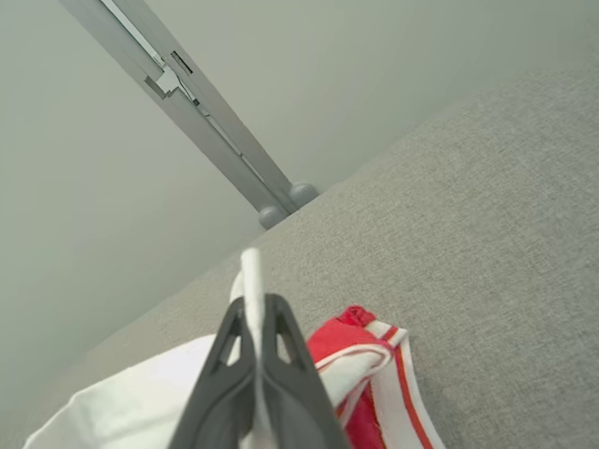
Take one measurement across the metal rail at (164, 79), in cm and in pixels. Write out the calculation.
Physical span ≈ 7.6 cm
Opposite edges: (147, 95), (190, 56)
Span in pixels = sqrt((190 - 147)^2 + (95 - 56)^2) = 58 px
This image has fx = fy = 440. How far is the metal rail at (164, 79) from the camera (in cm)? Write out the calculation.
Distance from the camera = focal length * physical span / span in pixels = 440 * 7.6 / 58 = 57.7 cm
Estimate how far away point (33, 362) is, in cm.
91.4
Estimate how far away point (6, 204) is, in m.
0.68
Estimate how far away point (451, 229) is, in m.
0.24
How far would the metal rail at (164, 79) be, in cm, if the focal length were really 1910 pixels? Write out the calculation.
Distance from the camera = focal length * physical span / span in pixels = 1910 * 7.6 / 58 = 250.3 cm
